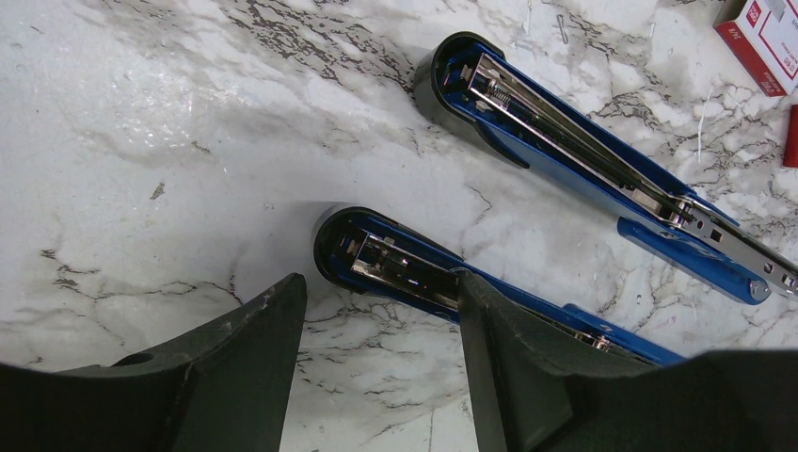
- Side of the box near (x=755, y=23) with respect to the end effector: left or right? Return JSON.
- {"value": "right"}
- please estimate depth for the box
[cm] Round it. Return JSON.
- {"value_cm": 21}
